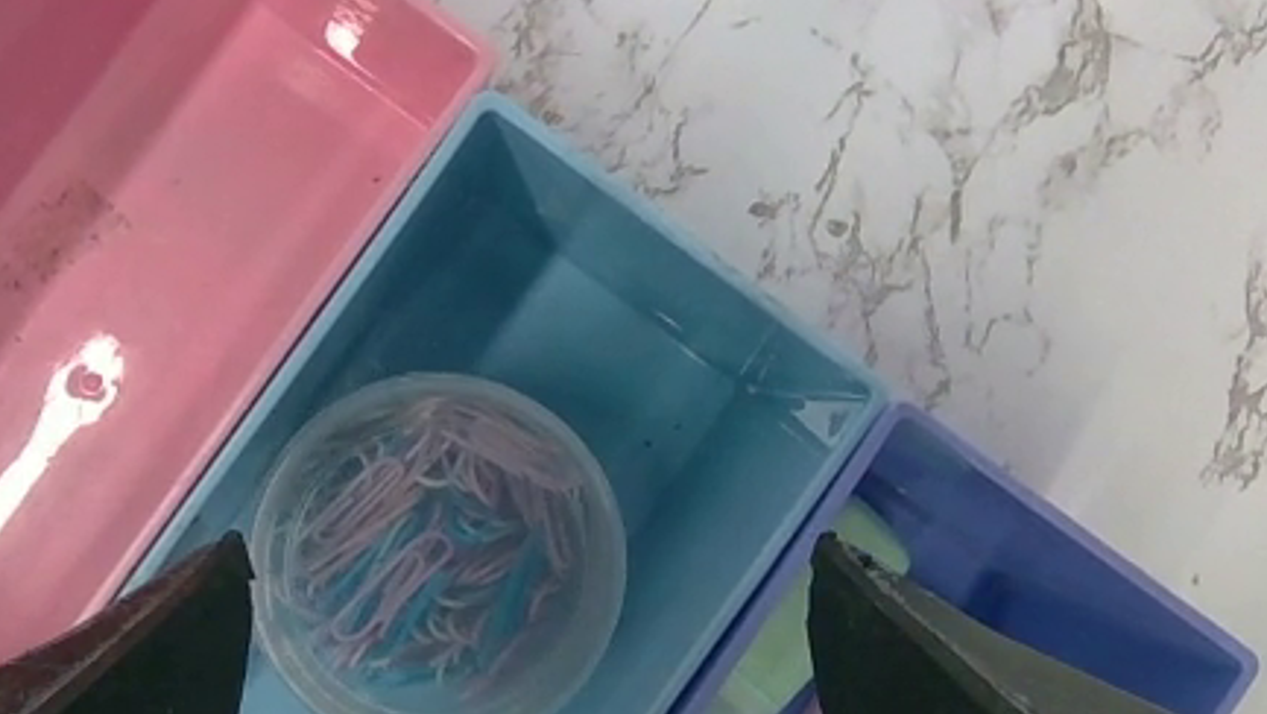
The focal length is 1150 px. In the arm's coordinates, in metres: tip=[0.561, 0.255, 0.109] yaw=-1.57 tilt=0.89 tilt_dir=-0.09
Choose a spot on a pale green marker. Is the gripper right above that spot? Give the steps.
Pale green marker: at (771, 674)
Spot straight below the gripper: (498, 539)
Offset right in the picture ~ 0.053 m
Offset up in the picture ~ -0.028 m
Picture right, in the arm's axes = (cos(yaw), sin(yaw)) = (cos(-1.57), sin(-1.57)) = (0.001, -1.000)
Picture up, in the arm's axes = (-sin(yaw), cos(yaw)) = (1.000, 0.001)
Move = offset right * picture right + offset up * picture up = 0.053 * (0.001, -1.000) + (-0.028) * (1.000, 0.001) = (-0.028, -0.053) m
Goal = tip + move = (0.561, 0.255) + (-0.028, -0.053) = (0.533, 0.202) m
Length of the move = sqrt((-0.028)**2 + (-0.053)**2) = 0.060 m
Lined up (within 0.02 m)? 0.060 >= 0.02, so no
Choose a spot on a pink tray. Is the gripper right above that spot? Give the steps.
Pink tray: at (16, 261)
Spot straight below the gripper: (498, 539)
Offset right in the picture ~ -0.092 m
Offset up in the picture ~ 0.053 m
Picture right, in the arm's axes = (cos(yaw), sin(yaw)) = (cos(-1.57), sin(-1.57)) = (0.001, -1.000)
Picture up, in the arm's axes = (-sin(yaw), cos(yaw)) = (1.000, 0.001)
Move = offset right * picture right + offset up * picture up = -0.092 * (0.001, -1.000) + 0.053 * (1.000, 0.001) = (0.053, 0.092) m
Goal = tip + move = (0.561, 0.255) + (0.053, 0.092) = (0.614, 0.347) m
Length of the move = sqrt(0.053**2 + 0.092**2) = 0.106 m
Lined up (within 0.02 m)? 0.106 >= 0.02, so no
